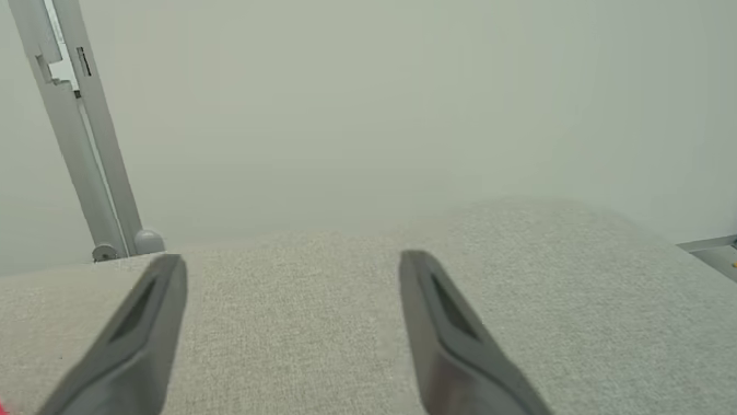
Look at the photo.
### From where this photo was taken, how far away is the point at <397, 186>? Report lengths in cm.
79.4 cm

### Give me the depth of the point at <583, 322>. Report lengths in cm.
33.3 cm

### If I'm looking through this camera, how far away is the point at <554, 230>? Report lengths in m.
0.442 m

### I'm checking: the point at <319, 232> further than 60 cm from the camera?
No

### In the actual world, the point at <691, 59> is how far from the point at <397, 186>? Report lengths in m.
0.423 m

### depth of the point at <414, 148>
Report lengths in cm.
77.4 cm

